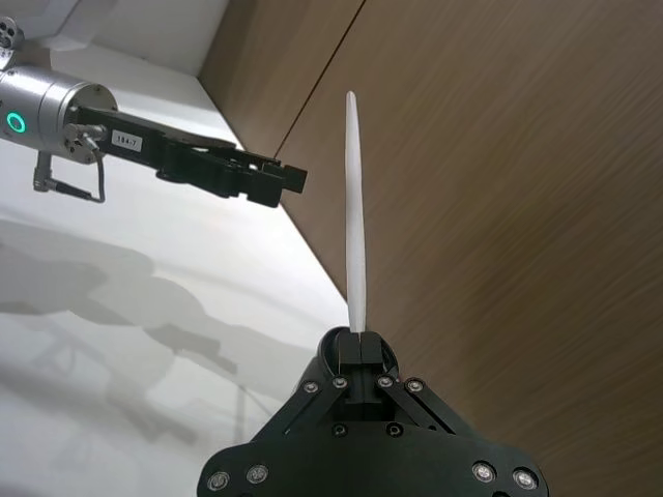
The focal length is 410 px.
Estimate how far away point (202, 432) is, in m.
0.37
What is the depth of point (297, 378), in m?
0.47
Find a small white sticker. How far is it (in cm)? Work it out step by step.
Pixel: (125, 140)
Opposite edges: (112, 136), (141, 144)
Size in the image = √((141 - 112)² + (144 - 136)²) = 30 px
Actual size ≈ 2.0 cm
Distance from the camera = focal length × actual size / size in the image = 410 × 2.0 / 30 = 27.3 cm
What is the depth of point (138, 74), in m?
0.81
